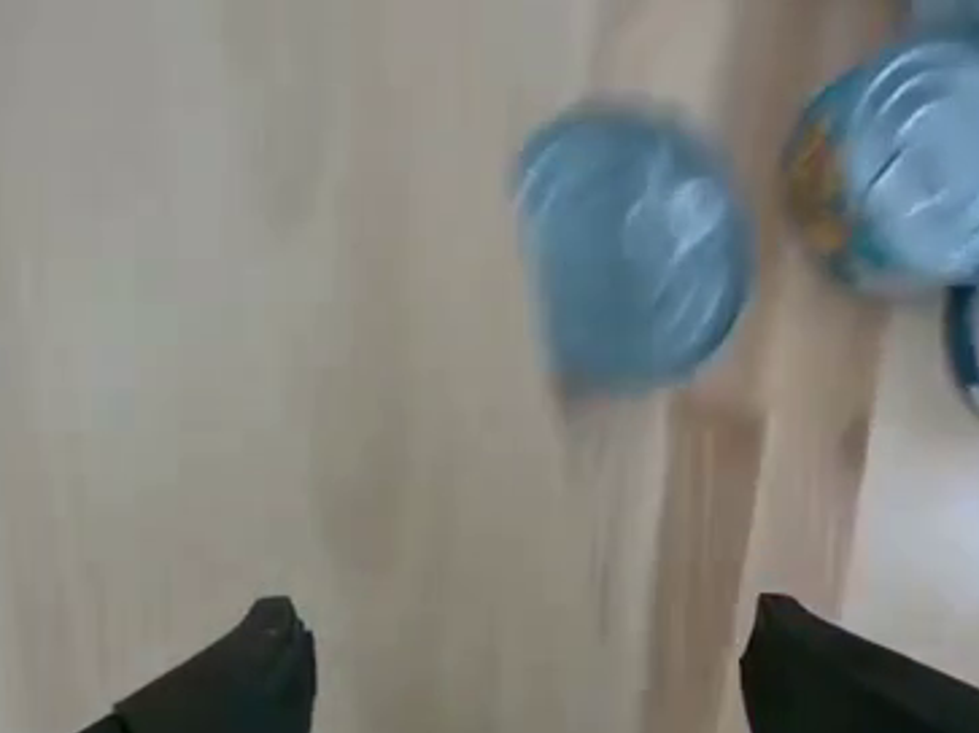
- If you push the blue-labelled tin at 918,157 toward the centre of the photo, on which side of it are you, left or right?
- right
- Is the pixel column number of the blue-labelled tin at 918,157 higher than that of the image's centre column?
- yes
